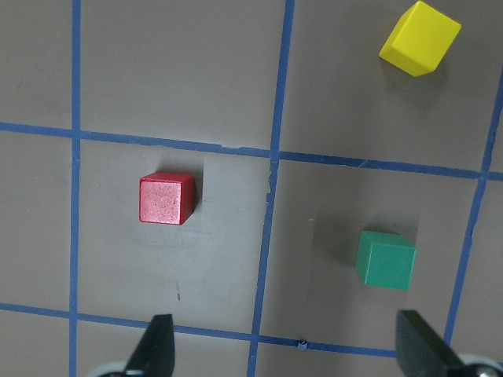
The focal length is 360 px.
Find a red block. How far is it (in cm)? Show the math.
Location: (167, 192)
Endpoints: (139, 196), (193, 199)
Size in the image = √((193 − 139)² + (199 − 196)²) = 54 px
True size ≈ 6.2 cm
Distance from the camera = focal length × true size / size in the image = 360 × 6.2 / 54 = 41.3 cm
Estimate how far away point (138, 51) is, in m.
0.416
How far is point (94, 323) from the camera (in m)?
0.479
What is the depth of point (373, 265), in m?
0.391
